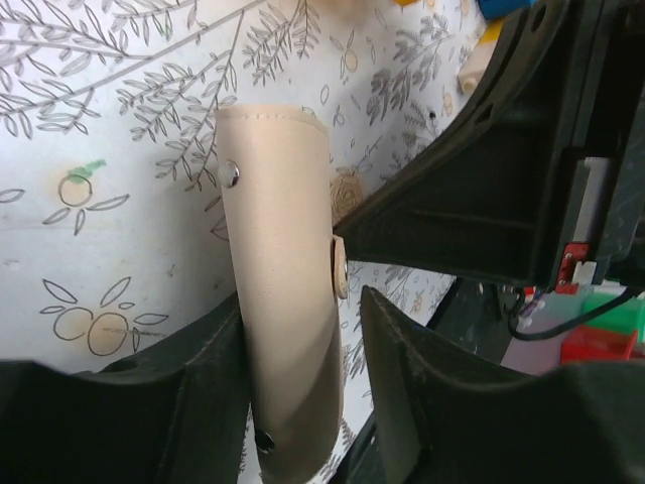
Q: Can you tell how far the spot at (134, 189) is from the camera, in cm? Leave out the unit.
A: 11.7
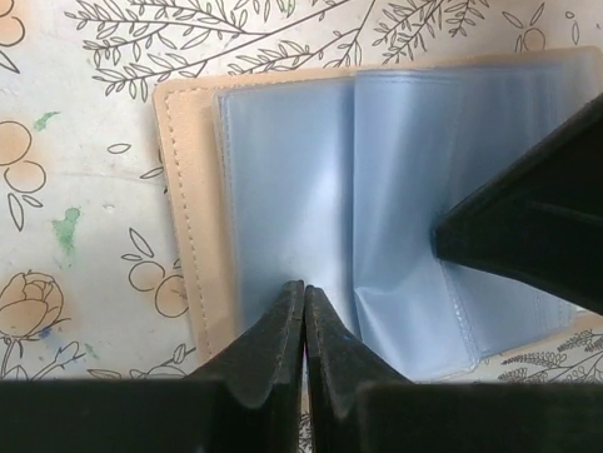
Q: Can you tell how far the spot at (123, 128) is from the camera, in cm? Leave out the unit.
A: 13.9
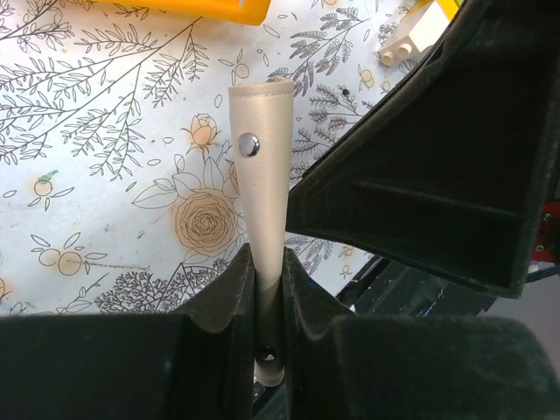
Q: Can you tell how far the spot at (141, 44) is from the camera, in cm? Leave out the unit.
A: 19.1
